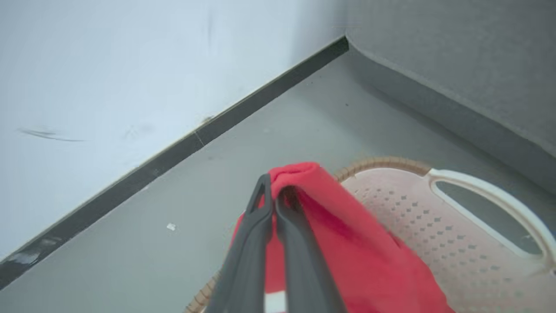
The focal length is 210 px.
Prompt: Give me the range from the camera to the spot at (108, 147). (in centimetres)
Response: The depth is 30.5 cm.

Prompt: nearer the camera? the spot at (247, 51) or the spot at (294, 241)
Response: The spot at (294, 241) is in front.

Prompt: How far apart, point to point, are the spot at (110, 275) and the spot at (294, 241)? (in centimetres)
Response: 38.4 cm

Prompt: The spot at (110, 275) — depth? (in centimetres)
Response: Its depth is about 30.7 cm.

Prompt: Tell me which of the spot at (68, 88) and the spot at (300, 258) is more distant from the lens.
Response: I think the spot at (68, 88).

